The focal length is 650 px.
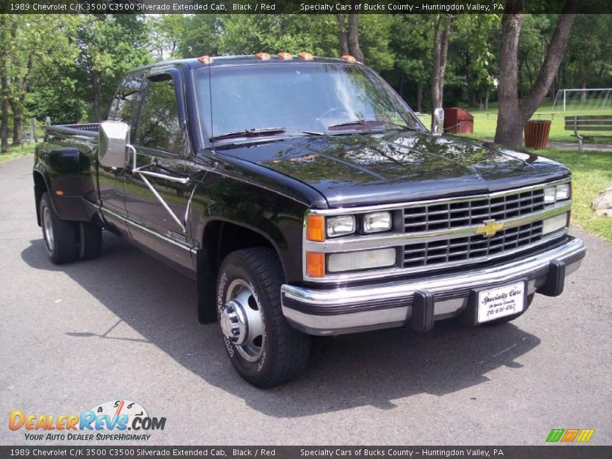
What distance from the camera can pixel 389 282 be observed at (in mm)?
3508

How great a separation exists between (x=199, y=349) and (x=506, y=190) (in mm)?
2411

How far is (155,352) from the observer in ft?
15.3

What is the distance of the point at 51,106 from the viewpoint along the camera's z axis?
4828 cm

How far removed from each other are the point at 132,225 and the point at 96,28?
30.8m

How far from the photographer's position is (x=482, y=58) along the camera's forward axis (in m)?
17.2

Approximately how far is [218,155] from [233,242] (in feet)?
1.91

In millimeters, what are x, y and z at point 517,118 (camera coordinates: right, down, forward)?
(4693, -2449, 14336)

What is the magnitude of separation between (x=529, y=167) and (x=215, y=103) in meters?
2.17

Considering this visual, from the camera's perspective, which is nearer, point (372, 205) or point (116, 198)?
point (372, 205)

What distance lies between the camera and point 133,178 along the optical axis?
17.0 ft

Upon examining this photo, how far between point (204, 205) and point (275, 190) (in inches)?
30.9

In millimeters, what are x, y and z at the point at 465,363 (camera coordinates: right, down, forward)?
(1063, 893, 4309)

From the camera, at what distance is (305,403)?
381cm

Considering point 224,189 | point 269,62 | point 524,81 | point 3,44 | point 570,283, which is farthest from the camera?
point 524,81

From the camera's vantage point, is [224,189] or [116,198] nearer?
[224,189]

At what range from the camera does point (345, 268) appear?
11.3ft

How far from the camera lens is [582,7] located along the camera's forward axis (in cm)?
1884

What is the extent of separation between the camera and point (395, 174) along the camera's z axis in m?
3.65

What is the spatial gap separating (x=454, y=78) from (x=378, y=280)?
6486 centimetres

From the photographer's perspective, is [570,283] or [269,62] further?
[570,283]

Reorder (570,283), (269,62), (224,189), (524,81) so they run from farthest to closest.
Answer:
(524,81) > (570,283) > (269,62) > (224,189)

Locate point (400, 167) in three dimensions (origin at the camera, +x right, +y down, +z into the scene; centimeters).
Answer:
(56, -36, 380)
